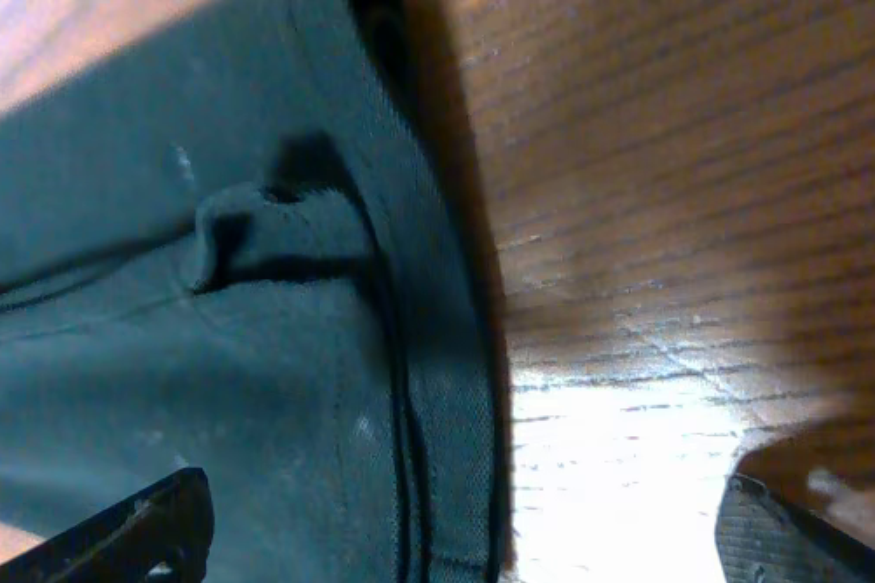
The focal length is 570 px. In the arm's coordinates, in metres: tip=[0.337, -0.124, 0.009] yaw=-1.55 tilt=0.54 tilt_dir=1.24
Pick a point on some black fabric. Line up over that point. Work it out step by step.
Black fabric: at (196, 297)
Where the gripper would land: (524, 460)
Offset right in the image ≈ -0.094 m
Offset up in the image ≈ 0.024 m
Image right, in the arm's axes = (cos(yaw), sin(yaw)) = (cos(-1.55), sin(-1.55)) = (0.021, -1.000)
Image up, in the arm's axes = (-sin(yaw), cos(yaw)) = (1.000, 0.021)
Move = offset right × image right + offset up × image up = -0.094 × (0.021, -1.000) + 0.024 × (1.000, 0.021) = (0.022, 0.095) m
New position = tip + move = (0.337, -0.124) + (0.022, 0.095) = (0.359, -0.029) m
Length of the move = √(0.022² + 0.095²) = 0.098 m
Lined up already (within 0.02 m)? 0.098 ≥ 0.02, so no
